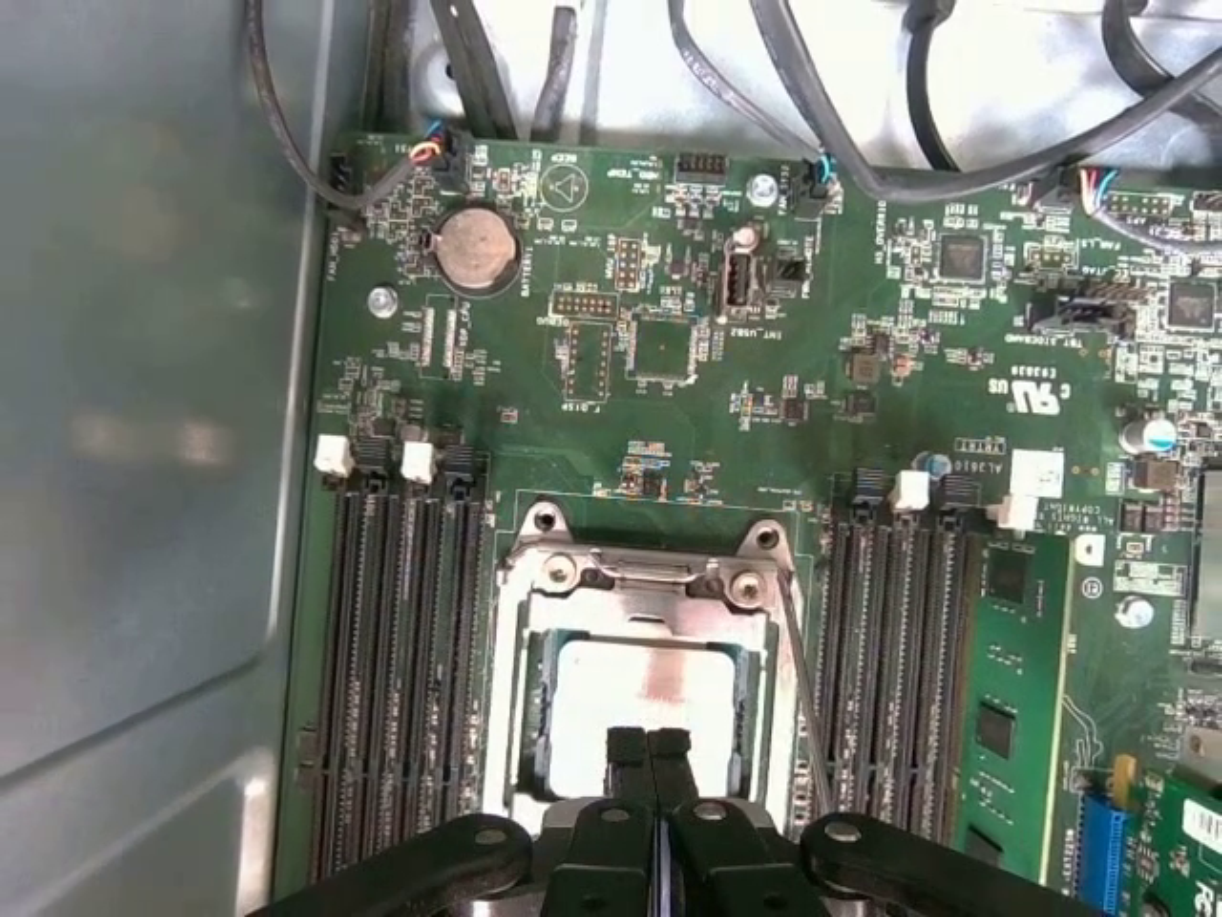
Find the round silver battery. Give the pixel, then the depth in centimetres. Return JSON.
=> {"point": [476, 249], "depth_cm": 19}
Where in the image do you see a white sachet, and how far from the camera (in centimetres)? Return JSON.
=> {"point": null, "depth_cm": null}
